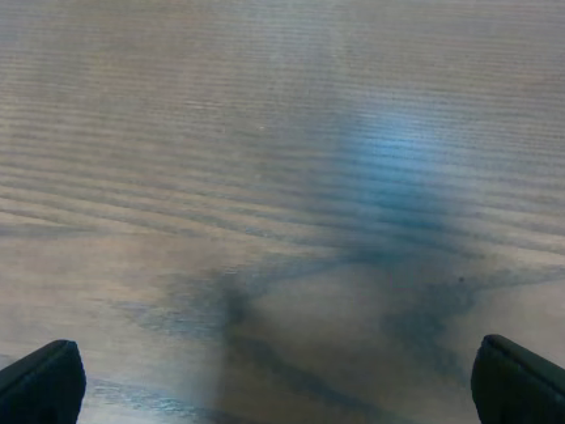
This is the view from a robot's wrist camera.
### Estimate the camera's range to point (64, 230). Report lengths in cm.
around 21.0 cm

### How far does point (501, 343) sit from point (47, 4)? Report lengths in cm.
around 32.6 cm

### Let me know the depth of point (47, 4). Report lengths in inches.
around 11.0 in

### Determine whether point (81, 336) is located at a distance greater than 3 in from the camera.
yes

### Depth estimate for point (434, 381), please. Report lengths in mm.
around 177 mm

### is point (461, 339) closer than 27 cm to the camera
yes

